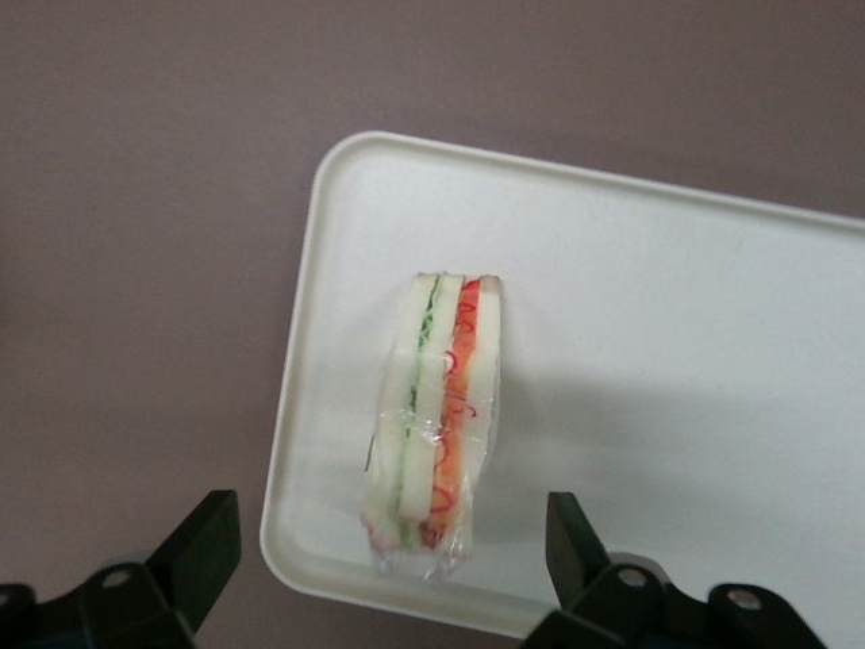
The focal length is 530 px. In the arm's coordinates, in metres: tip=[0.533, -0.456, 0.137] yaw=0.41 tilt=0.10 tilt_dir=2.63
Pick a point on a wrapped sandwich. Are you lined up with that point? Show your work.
Wrapped sandwich: pixel (439, 421)
Going straight down, the gripper lands at: (415, 444)
Error right in the image ≈ 0.010 m
Error up in the image ≈ 0.008 m
Image right, in the arm's axes = (cos(yaw), sin(yaw)) = (cos(0.41), sin(0.41)) = (0.917, 0.399)
Image up, in the arm's axes = (-sin(yaw), cos(yaw)) = (-0.399, 0.917)
Move = error right × image right + error up × image up = 0.010 × (0.917, 0.399) + 0.008 × (-0.399, 0.917) = (0.006, 0.011) m
Goal = tip + move = (0.533, -0.456) + (0.006, 0.011) = (0.539, -0.445) m
Distance to move = √(0.006² + 0.011²) = 0.013 m
Lined up (within 0.02 m)? 0.013 < 0.02, so yes
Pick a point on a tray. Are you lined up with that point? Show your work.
Tray: pixel (649, 340)
Going straight down, the gripper lands at: (415, 444)
Error right in the image ≈ 0.123 m
Error up in the image ≈ 0.036 m
Image right, in the arm's axes = (cos(yaw), sin(yaw)) = (cos(0.41), sin(0.41)) = (0.917, 0.399)
Image up, in the arm's axes = (-sin(yaw), cos(yaw)) = (-0.399, 0.917)
Move = error right × image right + error up × image up = 0.123 × (0.917, 0.399) + 0.036 × (-0.399, 0.917) = (0.098, 0.082) m
Goal = tip + move = (0.533, -0.456) + (0.098, 0.082) = (0.631, -0.374) m
Distance to move = √(0.098² + 0.082²) = 0.128 m
Lined up (within 0.02 m)? 0.128 ≥ 0.02, so no
